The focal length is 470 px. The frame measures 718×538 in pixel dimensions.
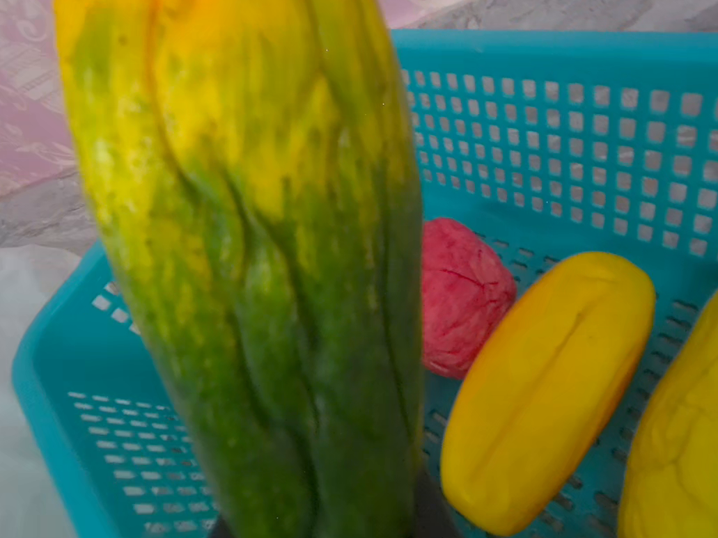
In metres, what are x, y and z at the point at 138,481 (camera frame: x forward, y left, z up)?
(0.214, 0.098, -0.086)

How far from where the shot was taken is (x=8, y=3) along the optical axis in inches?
18.09

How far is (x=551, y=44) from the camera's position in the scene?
0.657 ft

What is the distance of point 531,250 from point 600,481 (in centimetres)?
11.1

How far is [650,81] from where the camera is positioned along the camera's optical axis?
0.181 meters

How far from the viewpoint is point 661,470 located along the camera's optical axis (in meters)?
0.169

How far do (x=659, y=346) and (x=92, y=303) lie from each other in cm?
29.6

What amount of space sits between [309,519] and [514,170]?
0.226 meters

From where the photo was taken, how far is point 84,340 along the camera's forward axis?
272mm

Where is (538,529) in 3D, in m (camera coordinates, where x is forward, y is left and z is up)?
(0.211, -0.073, -0.098)

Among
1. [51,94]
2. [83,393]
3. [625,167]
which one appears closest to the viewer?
[625,167]

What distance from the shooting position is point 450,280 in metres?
0.216

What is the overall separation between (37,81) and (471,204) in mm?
561

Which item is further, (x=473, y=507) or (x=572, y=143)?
(x=572, y=143)

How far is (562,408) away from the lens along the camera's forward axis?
189 millimetres

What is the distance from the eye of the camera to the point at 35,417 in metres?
0.223

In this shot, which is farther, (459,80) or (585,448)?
(459,80)

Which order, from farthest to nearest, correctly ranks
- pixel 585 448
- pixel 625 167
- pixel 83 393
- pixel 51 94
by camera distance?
pixel 51 94
pixel 83 393
pixel 625 167
pixel 585 448

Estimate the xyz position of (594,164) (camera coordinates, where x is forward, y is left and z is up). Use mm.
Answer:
(225, -111, 48)

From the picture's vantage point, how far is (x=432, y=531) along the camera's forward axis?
0.077 m

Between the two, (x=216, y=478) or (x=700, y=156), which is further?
(x=700, y=156)

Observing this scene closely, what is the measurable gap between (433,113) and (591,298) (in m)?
0.125

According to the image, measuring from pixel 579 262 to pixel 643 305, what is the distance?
30 mm
